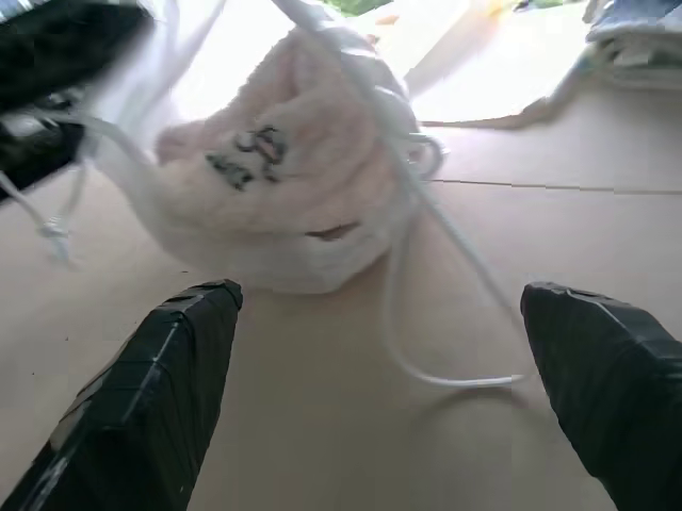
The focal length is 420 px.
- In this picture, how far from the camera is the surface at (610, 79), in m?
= 0.306
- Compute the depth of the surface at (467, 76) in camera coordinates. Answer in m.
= 0.378
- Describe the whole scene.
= A white see-through drawstring bag holding something soft and pale pink sits on or just above a light beige surface, with its white cord looping down to the right. Black gripper parts come in from the sides, and strong light washes out the background. Some folded cloth is partly visible in the top right corner.
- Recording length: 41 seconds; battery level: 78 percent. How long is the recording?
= 41 seconds
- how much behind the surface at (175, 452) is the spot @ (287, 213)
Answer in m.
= 0.126
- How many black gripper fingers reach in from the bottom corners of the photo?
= There are two black gripper fingers, one at each bottom corner.
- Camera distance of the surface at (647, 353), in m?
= 0.063
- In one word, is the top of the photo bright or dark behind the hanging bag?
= Bright
